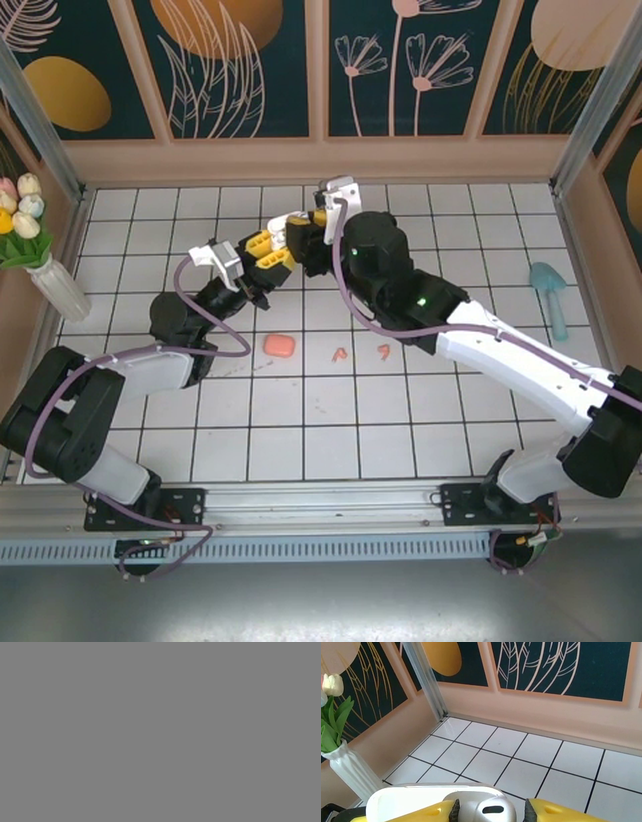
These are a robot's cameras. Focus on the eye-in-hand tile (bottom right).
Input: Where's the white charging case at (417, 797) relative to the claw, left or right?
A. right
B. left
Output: B
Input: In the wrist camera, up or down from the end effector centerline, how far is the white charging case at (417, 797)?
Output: up 0.3 centimetres
